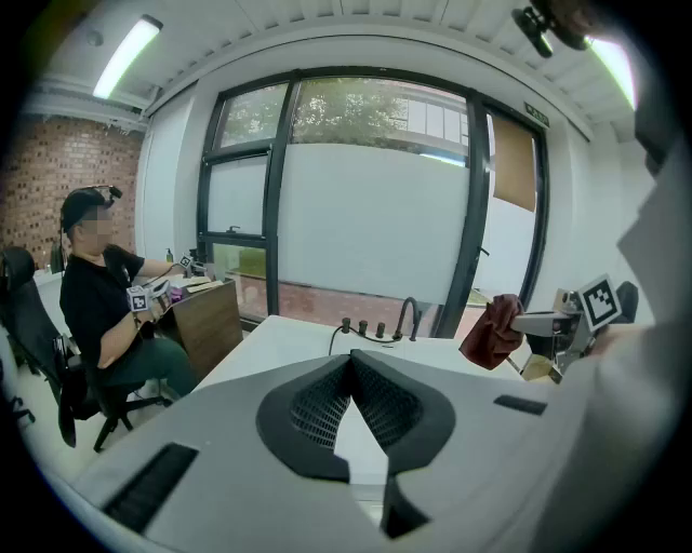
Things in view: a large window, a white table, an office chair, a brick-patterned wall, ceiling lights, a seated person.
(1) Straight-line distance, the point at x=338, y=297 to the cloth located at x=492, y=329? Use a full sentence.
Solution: The cloth located at x=492, y=329 lies at a distance from the point at x=338, y=297 of about 1145 millimetres.
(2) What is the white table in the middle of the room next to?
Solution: The white table is next to the large dark-framed window.
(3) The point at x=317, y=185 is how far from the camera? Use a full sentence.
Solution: The distance from the camera to the point at x=317, y=185 is 1101 millimetres.
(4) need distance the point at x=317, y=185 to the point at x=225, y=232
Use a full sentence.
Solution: The vector from the point at x=317, y=185 to the point at x=225, y=232 has a length of 922 millimetres.
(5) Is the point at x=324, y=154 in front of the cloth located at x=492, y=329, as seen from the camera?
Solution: no
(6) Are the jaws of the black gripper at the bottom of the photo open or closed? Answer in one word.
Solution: Closed
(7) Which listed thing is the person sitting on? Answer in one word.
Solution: Chair
